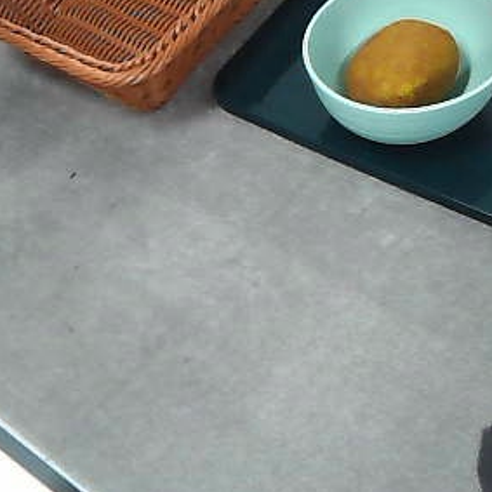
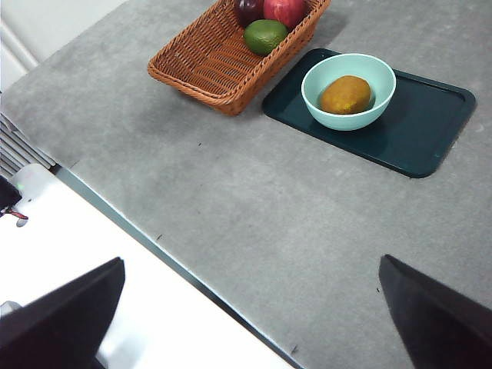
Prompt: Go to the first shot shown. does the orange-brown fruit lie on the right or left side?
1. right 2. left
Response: 1

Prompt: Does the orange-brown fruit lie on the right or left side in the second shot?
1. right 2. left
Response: 1

